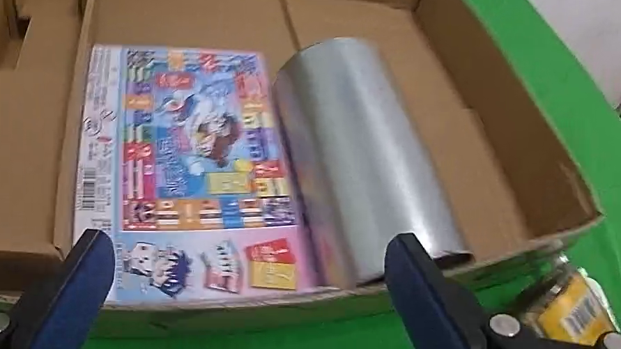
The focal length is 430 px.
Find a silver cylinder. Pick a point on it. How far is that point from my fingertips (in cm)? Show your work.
Where the fingertips would meet: at (245, 229), depth ≈ 13.1 cm
Silver cylinder: at (364, 167), depth ≈ 22.6 cm
Forward = object depth − fingertip depth = 22.6 − 13.1 = 9.5 cm
Right of the fingertips ≈ 6.4 cm
Down from the fingertips ≈ -0.8 cm
Straight-line distance = √(forward² + right² + down²) = √(9.5² + 6.4² + (-0.8)²) = 11.5 cm
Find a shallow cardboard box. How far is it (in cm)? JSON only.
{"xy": [510, 84], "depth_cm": 35.5}
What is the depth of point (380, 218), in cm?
20.7
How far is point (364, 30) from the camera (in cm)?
45.3
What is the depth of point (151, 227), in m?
0.22
